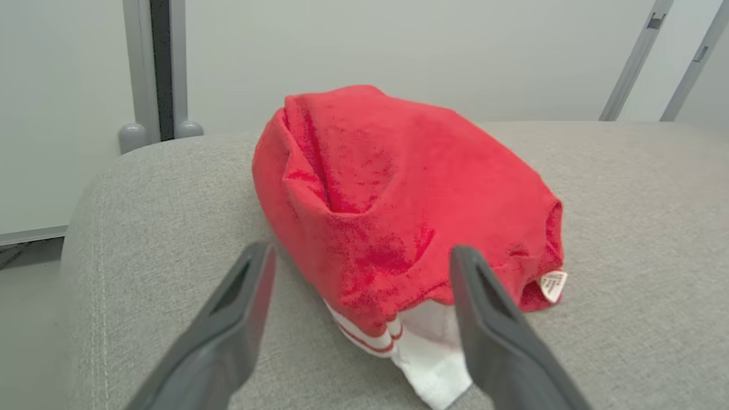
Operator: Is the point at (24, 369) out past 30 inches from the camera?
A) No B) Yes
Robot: A
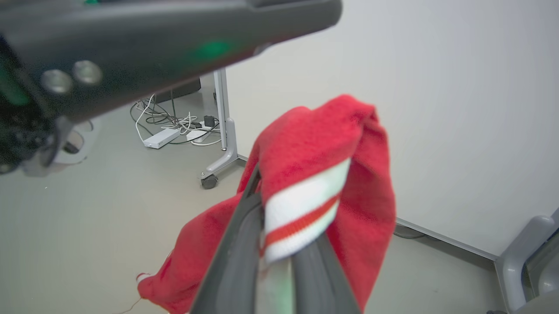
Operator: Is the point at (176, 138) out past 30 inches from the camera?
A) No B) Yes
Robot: B
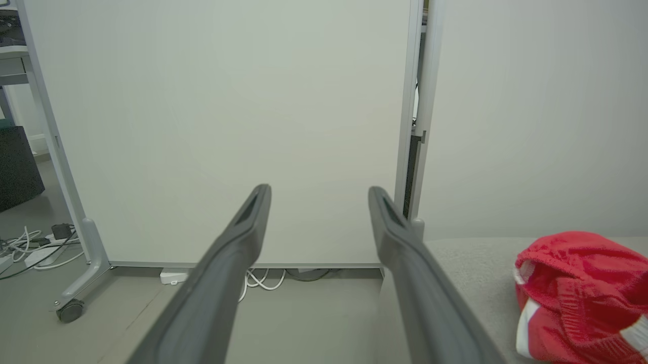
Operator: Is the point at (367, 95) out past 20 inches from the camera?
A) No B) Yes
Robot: B
